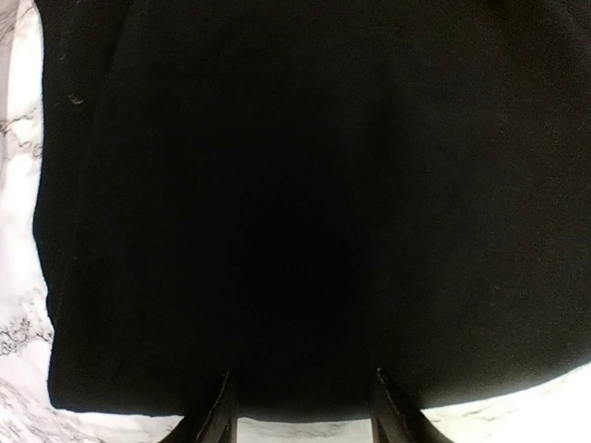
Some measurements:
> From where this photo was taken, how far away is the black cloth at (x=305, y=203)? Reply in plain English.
In this image, the depth of the black cloth at (x=305, y=203) is roughly 8.8 centimeters.
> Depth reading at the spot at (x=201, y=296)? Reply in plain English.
The spot at (x=201, y=296) lies at roughly 9.2 centimeters from the camera.
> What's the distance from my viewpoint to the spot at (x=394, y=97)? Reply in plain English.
The range from the camera to the spot at (x=394, y=97) is 8.4 centimeters.
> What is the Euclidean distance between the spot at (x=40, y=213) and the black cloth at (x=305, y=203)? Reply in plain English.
The black cloth at (x=305, y=203) lies at a distance from the spot at (x=40, y=213) of about 10.6 centimeters.
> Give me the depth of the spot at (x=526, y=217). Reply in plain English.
In camera coordinates, the spot at (x=526, y=217) has a depth of 8.5 centimeters.
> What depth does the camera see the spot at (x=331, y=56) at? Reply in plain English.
The distance between the lens and the spot at (x=331, y=56) is 8.4 centimeters.
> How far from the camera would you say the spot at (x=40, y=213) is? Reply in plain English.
The spot at (x=40, y=213) lies at roughly 9.5 centimeters from the camera.
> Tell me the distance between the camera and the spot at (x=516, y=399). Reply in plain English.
In camera coordinates, the spot at (x=516, y=399) has a depth of 9.3 centimeters.
